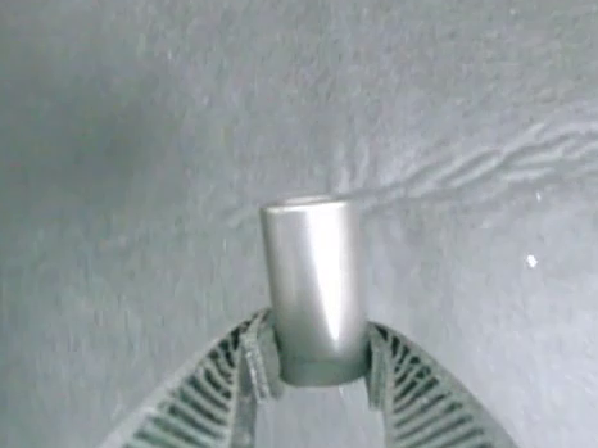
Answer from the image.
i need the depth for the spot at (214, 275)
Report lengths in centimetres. 23.7 cm
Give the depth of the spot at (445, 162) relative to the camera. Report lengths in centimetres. 22.8 cm
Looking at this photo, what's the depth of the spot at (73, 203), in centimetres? 24.0 cm
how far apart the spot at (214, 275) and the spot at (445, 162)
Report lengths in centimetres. 10.3 cm
